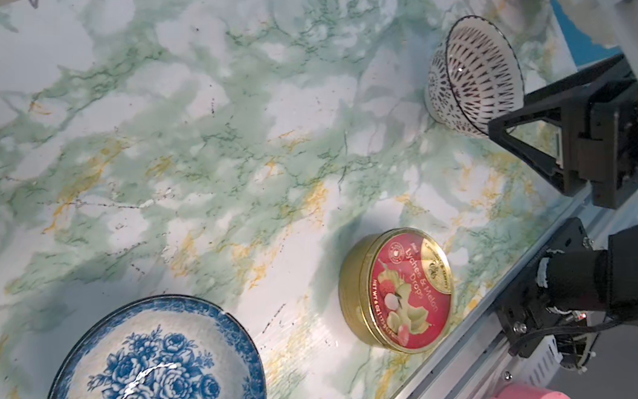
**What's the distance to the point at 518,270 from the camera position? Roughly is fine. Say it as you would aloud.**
Four hundred ninety-three millimetres.

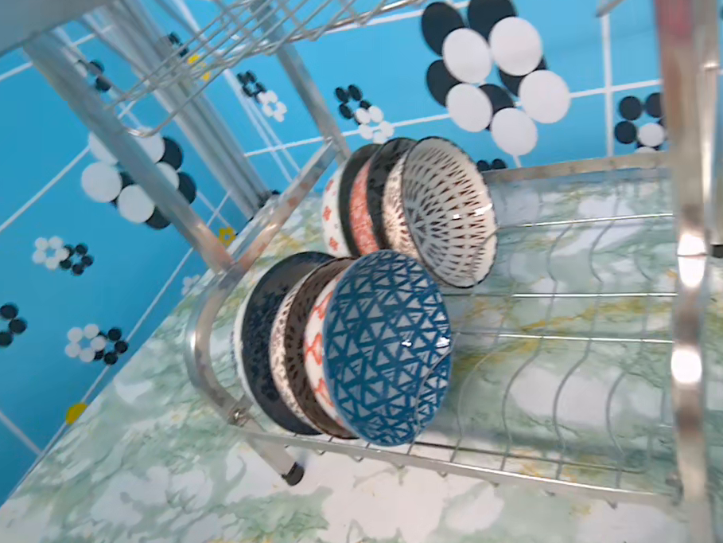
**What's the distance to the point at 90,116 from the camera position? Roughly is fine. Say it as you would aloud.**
Three hundred thirty-four millimetres.

